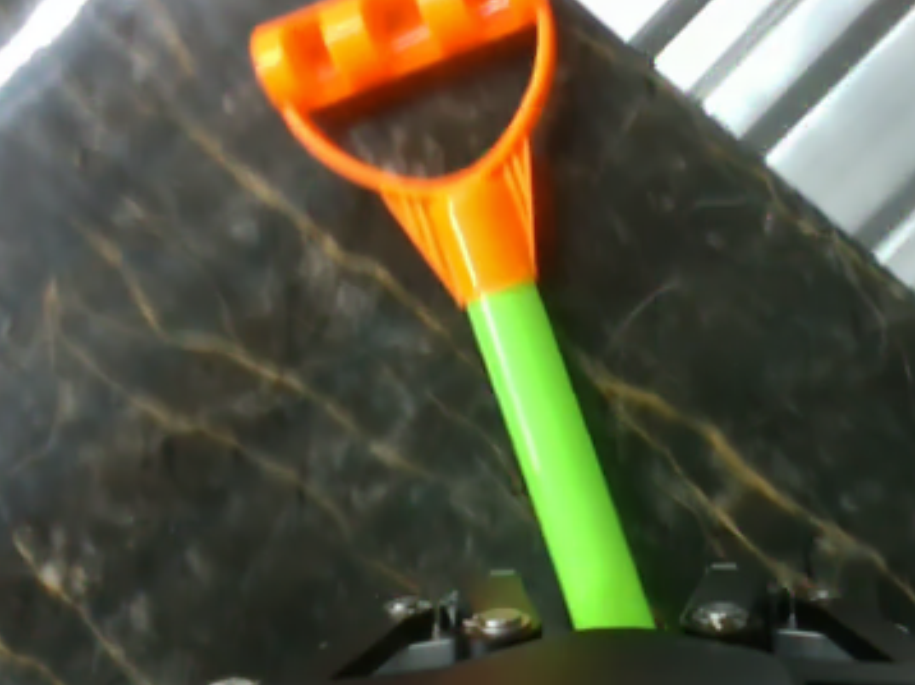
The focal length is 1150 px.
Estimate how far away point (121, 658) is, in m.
0.326
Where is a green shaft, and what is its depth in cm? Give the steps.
Location: (553, 443)
Edge pixels: (525, 476), (595, 452)
Span in pixels = √((595 − 525)² + (476 − 452)²) = 74 px
Real span ≈ 1.9 cm
Distance = focal length × real span / span in pixels = 1150 × 1.9 / 74 = 29.5 cm
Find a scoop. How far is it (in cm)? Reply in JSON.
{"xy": [405, 26], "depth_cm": 30.6}
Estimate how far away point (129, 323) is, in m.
0.325
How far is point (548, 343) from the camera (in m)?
0.300
